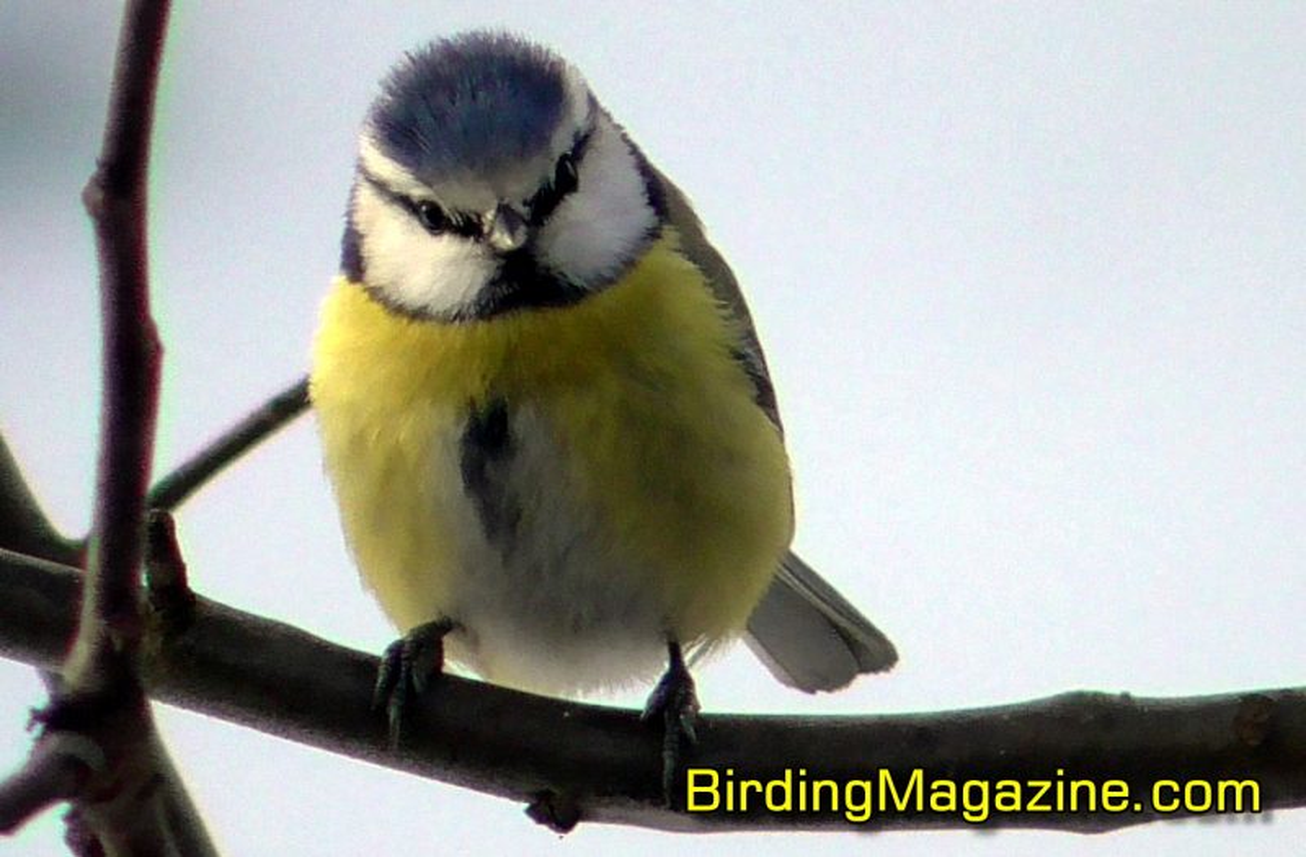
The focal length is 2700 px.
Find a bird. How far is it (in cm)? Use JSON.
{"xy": [552, 402], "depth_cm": 30.9}
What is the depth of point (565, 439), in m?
0.309
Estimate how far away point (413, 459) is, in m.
0.312
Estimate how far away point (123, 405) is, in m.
0.203
